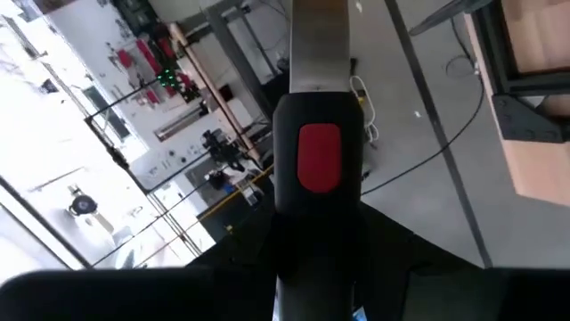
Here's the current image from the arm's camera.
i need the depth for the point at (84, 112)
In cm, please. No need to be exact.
310 centimeters
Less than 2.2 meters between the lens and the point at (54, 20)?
no
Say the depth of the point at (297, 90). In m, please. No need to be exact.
0.09 meters
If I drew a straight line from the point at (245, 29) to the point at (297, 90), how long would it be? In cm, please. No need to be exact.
263 centimeters
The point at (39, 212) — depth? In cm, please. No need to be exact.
289 centimeters
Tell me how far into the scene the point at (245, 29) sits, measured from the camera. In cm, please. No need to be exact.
244 centimeters
